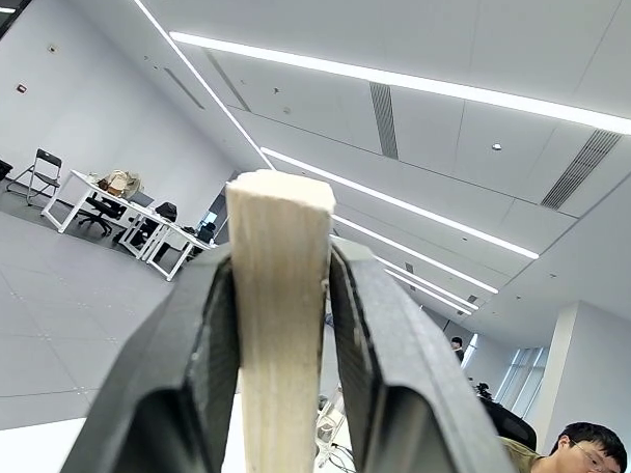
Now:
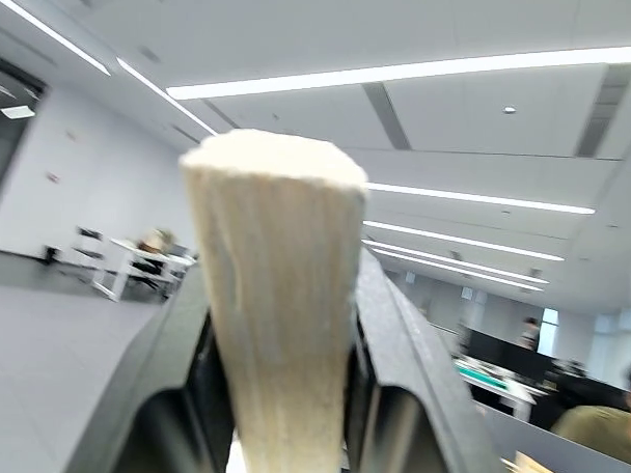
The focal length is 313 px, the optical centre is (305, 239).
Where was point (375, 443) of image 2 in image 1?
on the gripper
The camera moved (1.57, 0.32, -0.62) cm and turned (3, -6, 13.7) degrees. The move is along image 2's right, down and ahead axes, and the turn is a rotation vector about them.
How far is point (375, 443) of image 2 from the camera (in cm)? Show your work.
In image 1: it moves with the camera, so can't triangulate
Depth ~ 6.0 cm
